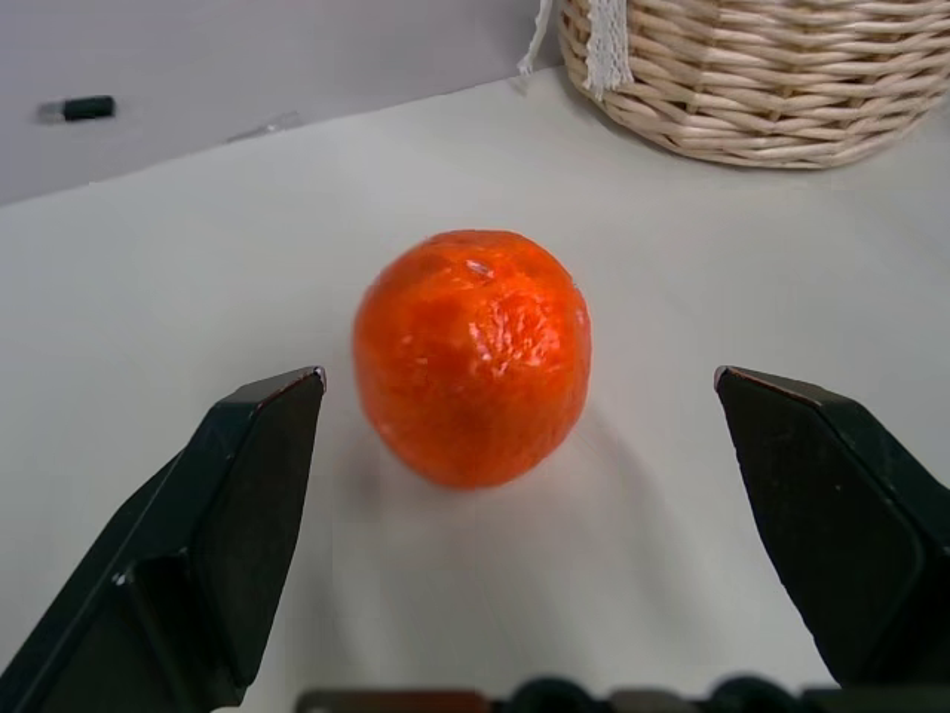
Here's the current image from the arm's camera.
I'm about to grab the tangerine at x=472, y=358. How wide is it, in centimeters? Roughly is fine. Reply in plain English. From the image, the width of the tangerine at x=472, y=358 is estimated at 6 centimeters.
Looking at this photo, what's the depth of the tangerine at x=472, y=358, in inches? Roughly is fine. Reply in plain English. The depth of the tangerine at x=472, y=358 is 5 inches.
